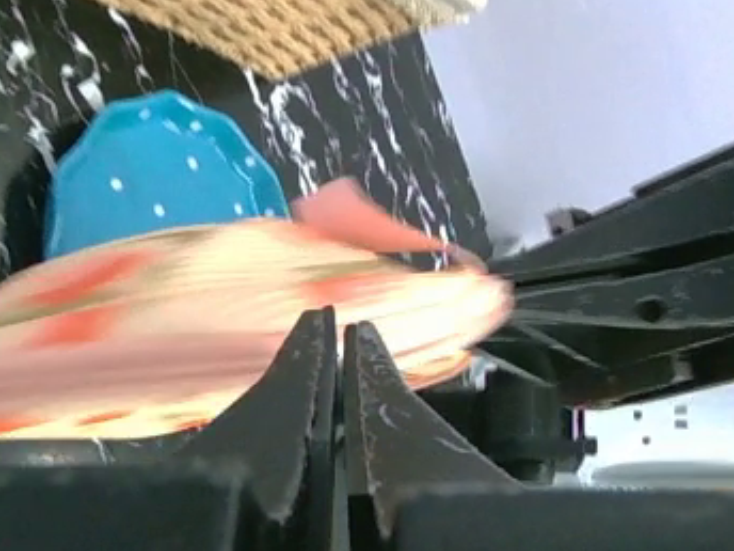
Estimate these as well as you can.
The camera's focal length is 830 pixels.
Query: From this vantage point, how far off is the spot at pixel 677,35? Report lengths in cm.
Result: 76.0
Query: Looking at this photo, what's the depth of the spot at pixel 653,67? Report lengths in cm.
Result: 78.2
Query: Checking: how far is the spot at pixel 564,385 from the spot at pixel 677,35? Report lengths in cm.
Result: 56.5
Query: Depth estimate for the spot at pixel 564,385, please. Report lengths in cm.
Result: 31.0
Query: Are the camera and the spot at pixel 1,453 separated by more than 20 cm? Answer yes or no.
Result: Yes
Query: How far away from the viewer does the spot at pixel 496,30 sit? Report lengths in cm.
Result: 83.0
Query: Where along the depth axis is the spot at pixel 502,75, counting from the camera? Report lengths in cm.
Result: 84.8
